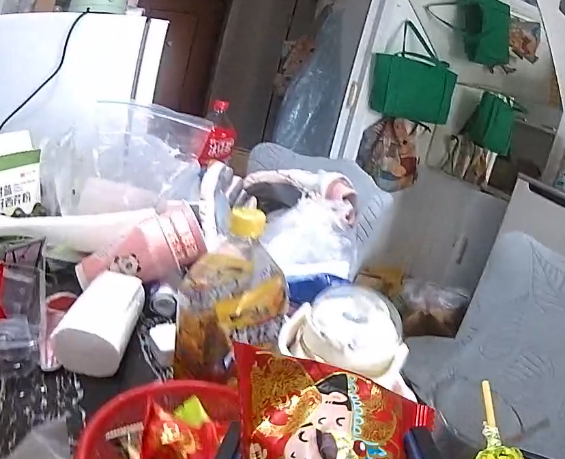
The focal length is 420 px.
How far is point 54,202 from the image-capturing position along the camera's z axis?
62.2cm

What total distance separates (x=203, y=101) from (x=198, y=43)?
57.7 centimetres

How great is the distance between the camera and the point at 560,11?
4.440ft

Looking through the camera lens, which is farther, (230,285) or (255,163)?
(255,163)

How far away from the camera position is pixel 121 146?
1.930ft

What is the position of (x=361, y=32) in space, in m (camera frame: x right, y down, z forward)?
(0.358, -0.999, 1.900)

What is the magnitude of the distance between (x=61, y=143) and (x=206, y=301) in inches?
17.64

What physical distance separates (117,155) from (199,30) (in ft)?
11.34

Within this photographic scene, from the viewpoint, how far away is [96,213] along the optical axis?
0.60 m

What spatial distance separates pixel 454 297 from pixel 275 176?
4.697 ft

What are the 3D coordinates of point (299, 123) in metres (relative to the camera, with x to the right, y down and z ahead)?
(0.080, -0.574, 2.213)

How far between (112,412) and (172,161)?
40.8 cm

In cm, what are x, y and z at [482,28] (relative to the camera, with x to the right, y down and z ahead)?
(101.5, -115.3, 190.9)

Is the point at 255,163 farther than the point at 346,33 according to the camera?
No

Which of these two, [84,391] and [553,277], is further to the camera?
[553,277]

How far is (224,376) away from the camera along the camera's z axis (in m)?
0.35

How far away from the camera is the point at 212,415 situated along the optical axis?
13.53 inches

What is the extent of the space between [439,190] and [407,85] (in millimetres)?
644

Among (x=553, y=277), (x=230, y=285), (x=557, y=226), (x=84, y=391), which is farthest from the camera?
(x=557, y=226)

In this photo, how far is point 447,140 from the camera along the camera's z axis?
92.70 inches

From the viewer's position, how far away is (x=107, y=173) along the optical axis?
59.7 cm

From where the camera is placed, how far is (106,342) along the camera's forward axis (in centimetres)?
38.9

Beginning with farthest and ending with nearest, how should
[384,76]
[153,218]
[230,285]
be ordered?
[384,76]
[153,218]
[230,285]
